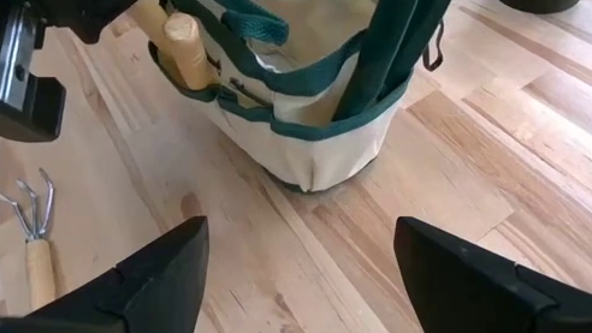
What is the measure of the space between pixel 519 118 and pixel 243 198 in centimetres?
23.9

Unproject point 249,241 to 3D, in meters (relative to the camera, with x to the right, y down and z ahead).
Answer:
(-0.036, 0.057, 0.296)

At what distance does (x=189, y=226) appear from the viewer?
9.6 centimetres

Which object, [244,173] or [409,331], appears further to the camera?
[244,173]

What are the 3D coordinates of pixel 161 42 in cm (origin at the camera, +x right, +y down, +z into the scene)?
(-7.1, -6.6, 20.1)

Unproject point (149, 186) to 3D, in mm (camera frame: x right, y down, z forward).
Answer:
(-127, 18, 331)

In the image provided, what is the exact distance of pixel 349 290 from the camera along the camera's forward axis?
270 mm

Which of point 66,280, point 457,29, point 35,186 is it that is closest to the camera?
point 66,280

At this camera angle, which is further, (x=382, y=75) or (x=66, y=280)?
(x=66, y=280)

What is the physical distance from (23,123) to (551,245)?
0.317 m

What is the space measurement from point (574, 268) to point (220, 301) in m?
0.238

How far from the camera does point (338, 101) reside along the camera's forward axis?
0.221m

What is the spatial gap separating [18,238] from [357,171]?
289mm

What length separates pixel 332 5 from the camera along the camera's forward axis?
10.35 inches

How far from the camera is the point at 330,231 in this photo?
0.967 ft

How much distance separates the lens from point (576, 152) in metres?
0.313

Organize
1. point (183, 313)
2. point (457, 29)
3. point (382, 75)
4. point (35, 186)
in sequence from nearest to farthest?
point (183, 313) → point (382, 75) → point (35, 186) → point (457, 29)

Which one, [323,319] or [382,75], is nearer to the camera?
[382,75]

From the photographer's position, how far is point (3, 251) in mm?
311

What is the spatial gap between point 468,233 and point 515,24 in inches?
9.42

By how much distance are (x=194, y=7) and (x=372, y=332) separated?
22.4 cm

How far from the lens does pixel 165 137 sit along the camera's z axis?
359 millimetres

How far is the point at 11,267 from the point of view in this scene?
0.991 ft
